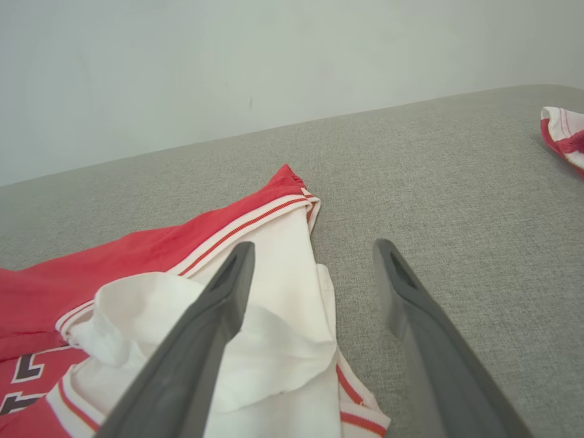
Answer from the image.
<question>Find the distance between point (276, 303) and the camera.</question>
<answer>17 centimeters</answer>
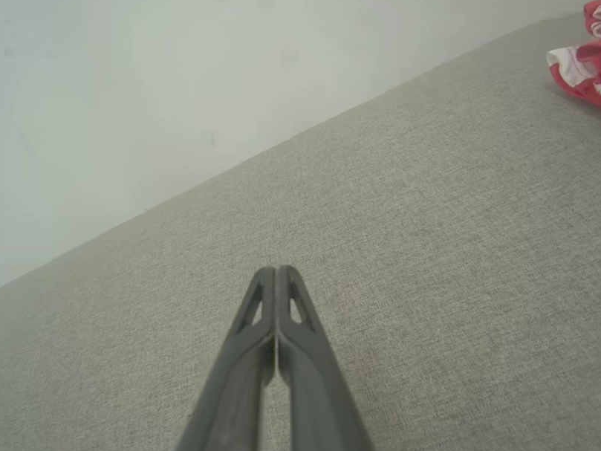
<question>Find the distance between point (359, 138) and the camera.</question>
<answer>35 centimeters</answer>
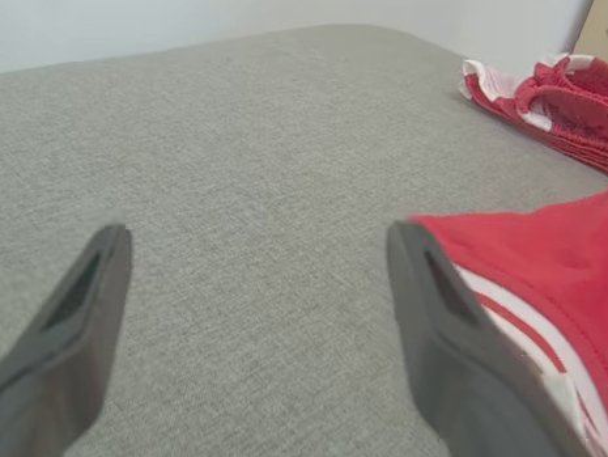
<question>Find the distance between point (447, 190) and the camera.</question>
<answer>34 centimeters</answer>
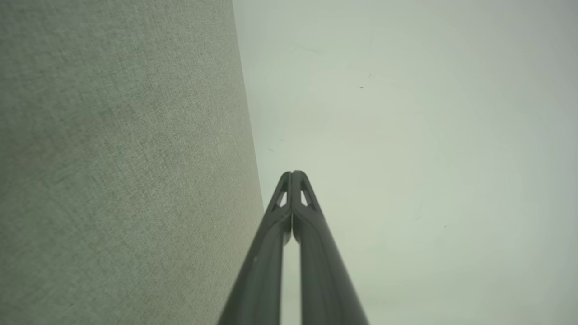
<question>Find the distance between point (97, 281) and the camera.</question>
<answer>14 centimeters</answer>
